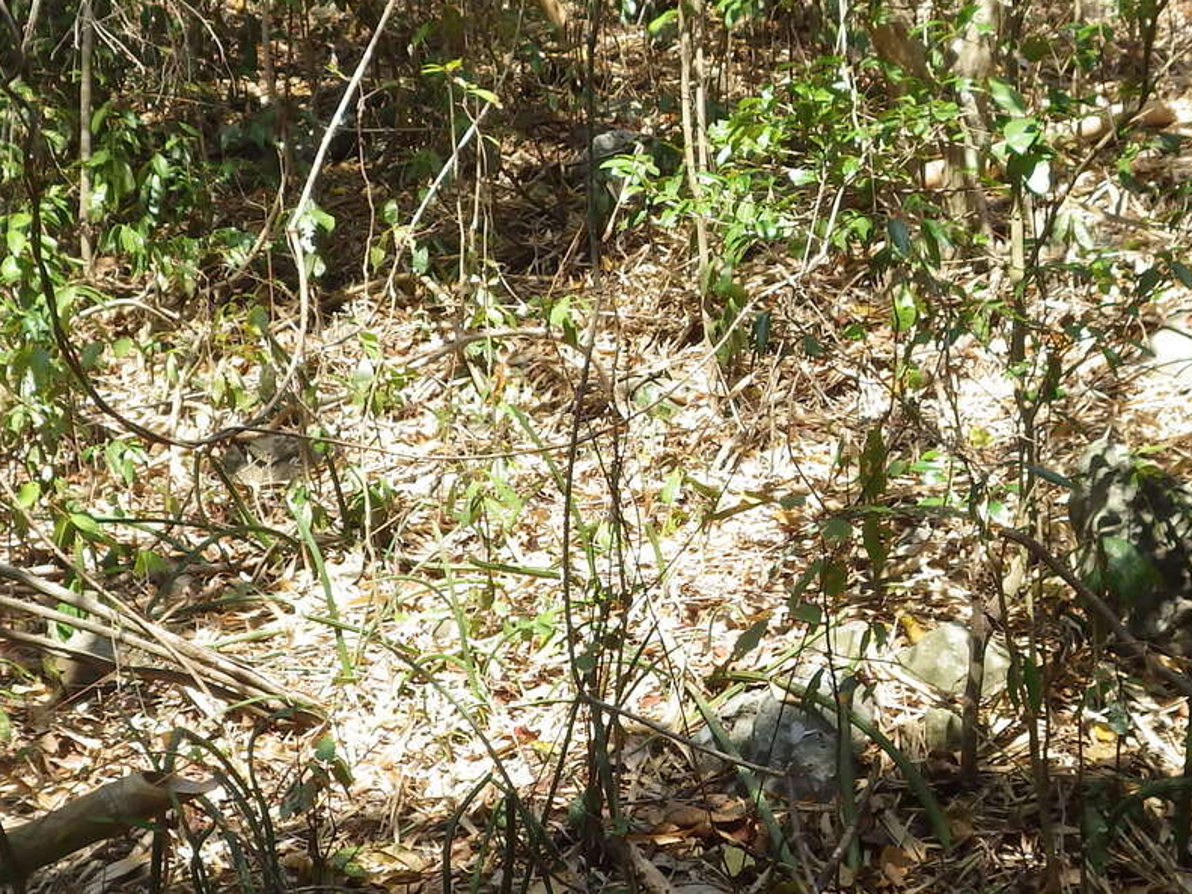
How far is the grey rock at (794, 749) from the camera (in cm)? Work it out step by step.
Endpoints: (699, 740), (871, 740)
True size ~ 33.0 cm
Size in pixels = 871 - 699 = 172 px
Focal length ~ 1960 px
Distance = focal length * true size / size in pixels = 1960 * 33.0 / 172 = 376.0 cm
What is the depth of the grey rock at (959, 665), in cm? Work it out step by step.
Endpoints: (912, 636), (1005, 687)
True size ~ 21.5 cm
Size in pixels = sqrt((1005 - 912)**2 + (687 - 636)**2) = 106 px
Distance = focal length * true size / size in pixels = 1960 * 21.5 / 106 = 397.5 cm
